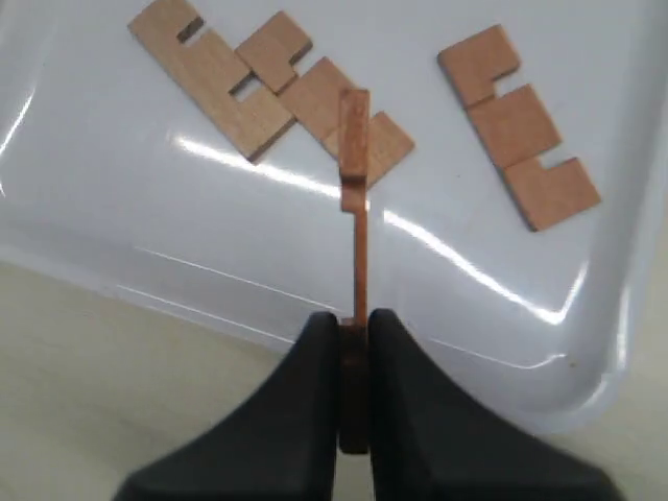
How far away does the tray at pixel (116, 209) sit from the point where this was shot? I need it in mm.
204
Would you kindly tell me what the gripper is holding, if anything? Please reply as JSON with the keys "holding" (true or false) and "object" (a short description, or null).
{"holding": true, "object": "a thin brown piece with notches, seen edge-on"}
Estimate the distance that separates the tray at pixel (116, 209) and point (113, 329). I need it in mm.
46
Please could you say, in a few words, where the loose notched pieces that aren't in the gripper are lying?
Inside the white tray.
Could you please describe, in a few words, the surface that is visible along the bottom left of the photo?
A plain, light beige surface.
Would you say point (530, 367) sits under 310 millimetres away from the camera? Reply YES or NO.
YES
